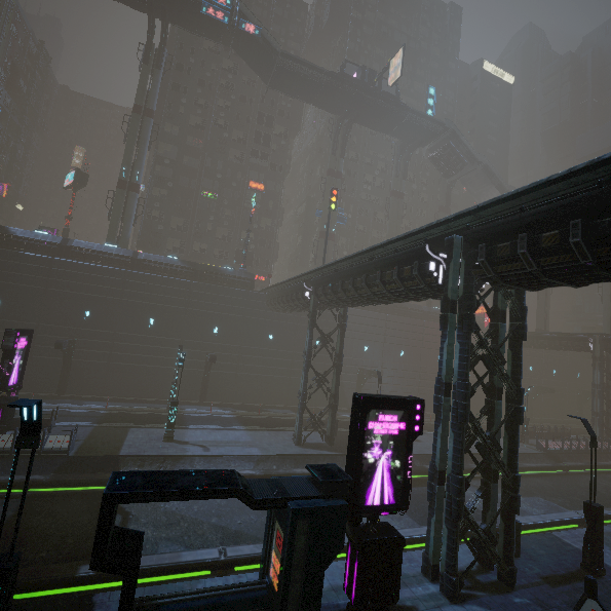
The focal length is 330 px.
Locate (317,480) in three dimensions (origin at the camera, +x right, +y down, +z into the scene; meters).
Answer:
(0.32, 4.64, 8.89)

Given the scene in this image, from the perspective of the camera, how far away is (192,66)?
4433 cm

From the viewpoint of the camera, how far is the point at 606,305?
149 ft

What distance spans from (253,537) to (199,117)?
50.1 m

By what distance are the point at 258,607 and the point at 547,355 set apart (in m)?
60.0

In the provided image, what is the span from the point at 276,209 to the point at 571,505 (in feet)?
146

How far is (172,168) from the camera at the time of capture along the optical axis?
4281 cm

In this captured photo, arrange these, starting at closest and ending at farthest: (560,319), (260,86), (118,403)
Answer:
(118,403) < (260,86) < (560,319)

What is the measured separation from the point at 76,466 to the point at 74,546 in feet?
19.3

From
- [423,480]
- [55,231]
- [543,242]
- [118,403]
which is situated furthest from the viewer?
[55,231]

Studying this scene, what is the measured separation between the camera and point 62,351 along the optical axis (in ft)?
89.9

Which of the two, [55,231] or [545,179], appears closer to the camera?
[545,179]

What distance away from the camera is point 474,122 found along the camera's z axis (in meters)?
65.3

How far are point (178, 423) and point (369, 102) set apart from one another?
42323 millimetres

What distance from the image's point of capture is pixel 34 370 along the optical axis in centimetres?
2871

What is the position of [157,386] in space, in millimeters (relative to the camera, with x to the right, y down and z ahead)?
(-14470, 7875, 32220)

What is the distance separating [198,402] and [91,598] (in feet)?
80.8

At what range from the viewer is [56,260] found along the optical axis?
96.7 feet

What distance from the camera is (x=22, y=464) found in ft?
53.6

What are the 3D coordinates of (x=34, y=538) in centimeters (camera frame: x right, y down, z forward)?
(-1010, 866, 1240)

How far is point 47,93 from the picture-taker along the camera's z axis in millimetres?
77045

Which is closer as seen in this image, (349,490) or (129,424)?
(349,490)
